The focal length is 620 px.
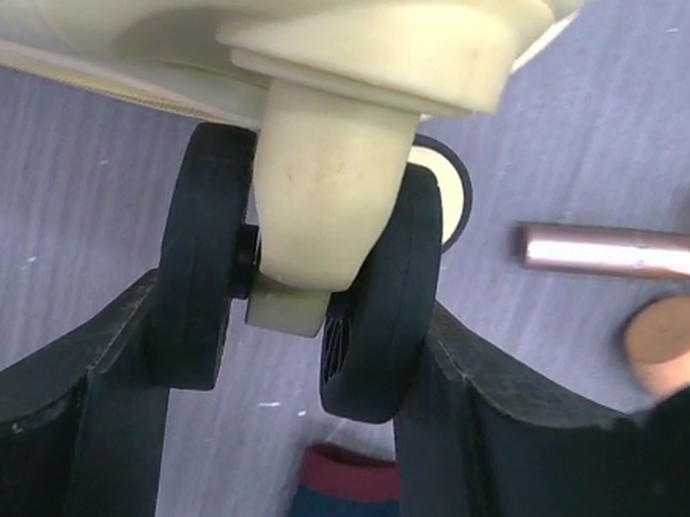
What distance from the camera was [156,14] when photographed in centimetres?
7.8

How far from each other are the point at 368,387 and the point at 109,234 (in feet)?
0.739

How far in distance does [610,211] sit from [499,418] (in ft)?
0.821

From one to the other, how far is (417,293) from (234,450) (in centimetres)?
24.7

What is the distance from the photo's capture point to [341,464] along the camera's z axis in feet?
1.018

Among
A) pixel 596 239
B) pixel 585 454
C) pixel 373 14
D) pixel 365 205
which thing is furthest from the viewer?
pixel 596 239

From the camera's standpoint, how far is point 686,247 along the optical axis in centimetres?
28.2

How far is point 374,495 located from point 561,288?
5.33 inches

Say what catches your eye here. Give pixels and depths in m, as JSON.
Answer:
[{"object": "black twin wheel", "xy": [205, 255], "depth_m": 0.107}]

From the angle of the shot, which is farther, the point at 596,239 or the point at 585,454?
the point at 596,239

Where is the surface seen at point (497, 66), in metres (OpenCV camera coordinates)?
(0.020, -0.025, 0.080)

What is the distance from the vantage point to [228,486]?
1.093 ft

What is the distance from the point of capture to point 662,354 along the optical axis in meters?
0.278

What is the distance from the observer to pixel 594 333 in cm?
30.8

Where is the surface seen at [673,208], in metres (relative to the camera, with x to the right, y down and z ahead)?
(0.150, -0.023, 0.294)

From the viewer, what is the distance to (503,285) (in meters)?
0.304

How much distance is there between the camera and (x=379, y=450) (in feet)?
1.067

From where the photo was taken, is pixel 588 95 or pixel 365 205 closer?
pixel 365 205
